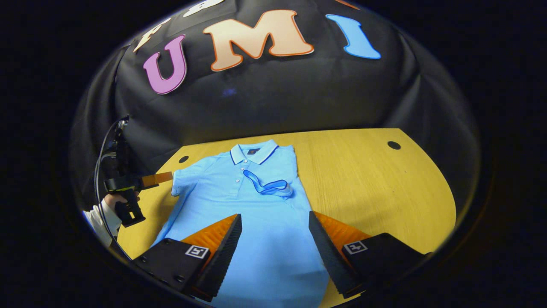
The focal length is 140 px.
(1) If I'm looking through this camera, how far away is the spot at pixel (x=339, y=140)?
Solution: 42.1 centimeters
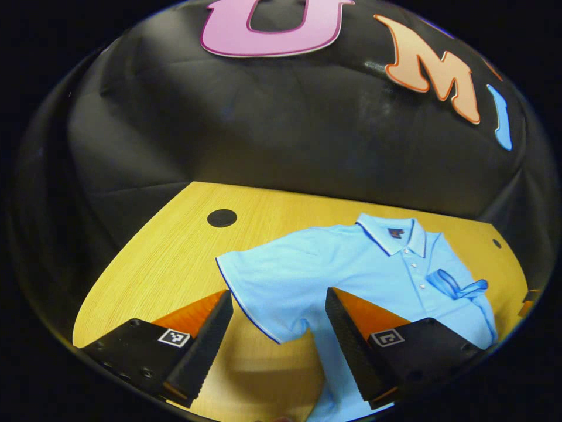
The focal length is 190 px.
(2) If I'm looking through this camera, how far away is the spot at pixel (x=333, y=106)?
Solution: 28.4 centimeters
